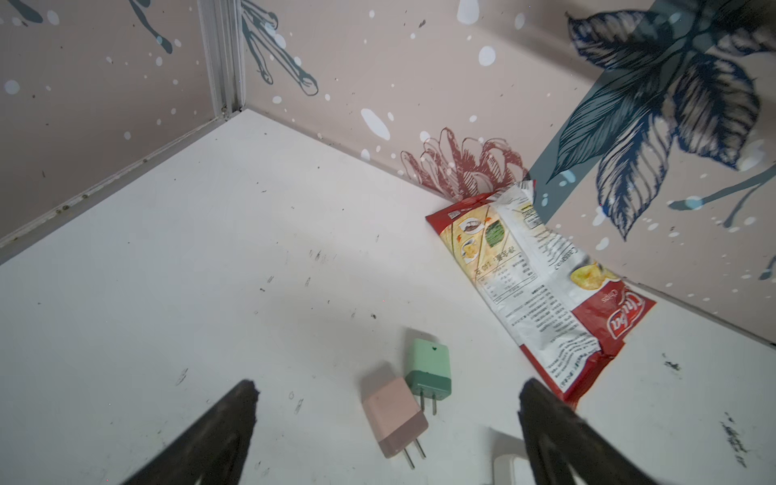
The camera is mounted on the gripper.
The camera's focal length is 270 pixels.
(1) distance camera the pink plug at (394,413)
A. 11.3 cm
B. 23.3 cm
C. 48.3 cm
D. 99.9 cm
Solution: B
(2) The pink plug at (394,413) sideways from the fingers: how far?
Solution: Right by 0.9 cm
